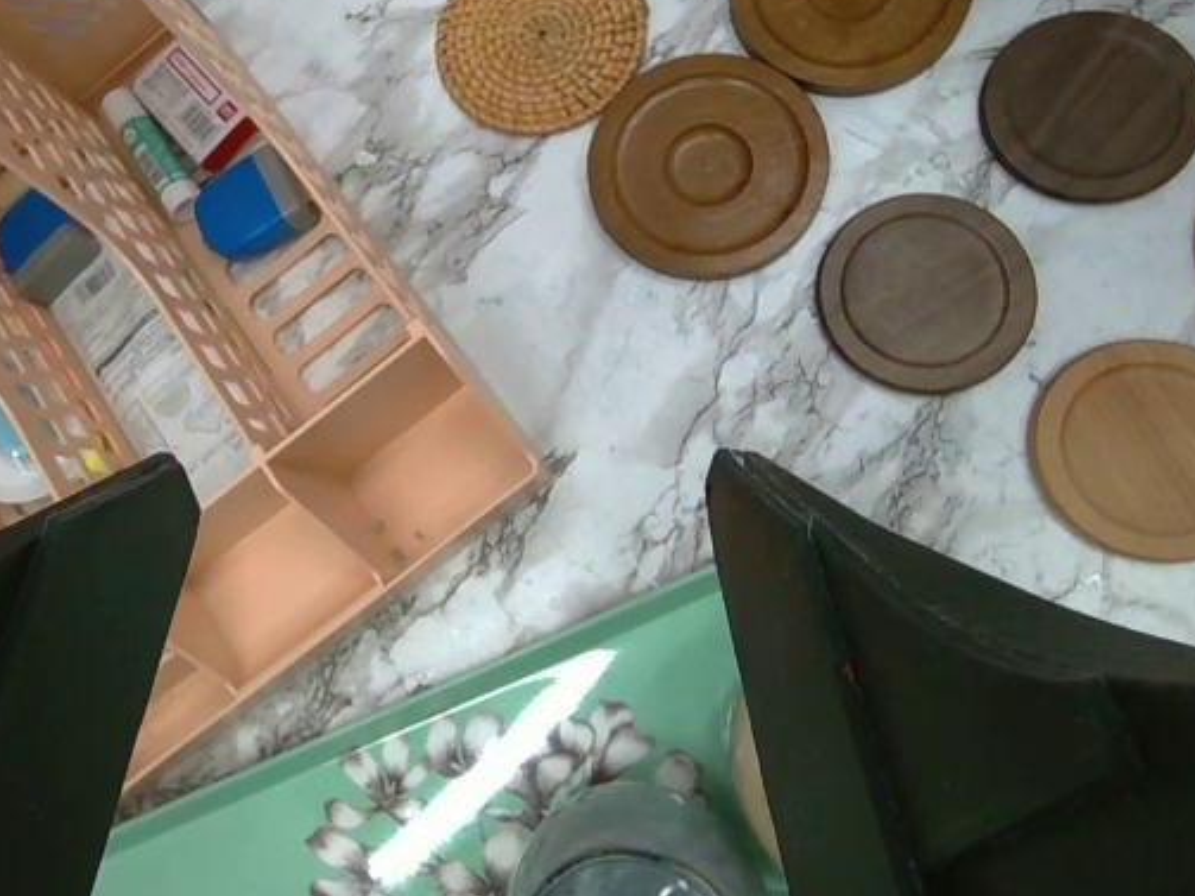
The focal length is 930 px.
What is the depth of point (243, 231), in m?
0.46
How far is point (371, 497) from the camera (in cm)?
43.8
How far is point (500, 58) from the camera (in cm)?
46.9
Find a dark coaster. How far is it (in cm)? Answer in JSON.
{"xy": [1094, 101], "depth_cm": 40.3}
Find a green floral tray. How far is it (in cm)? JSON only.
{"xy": [402, 814], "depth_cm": 40.5}
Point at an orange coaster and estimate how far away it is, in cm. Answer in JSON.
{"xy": [1136, 438], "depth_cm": 37.4}
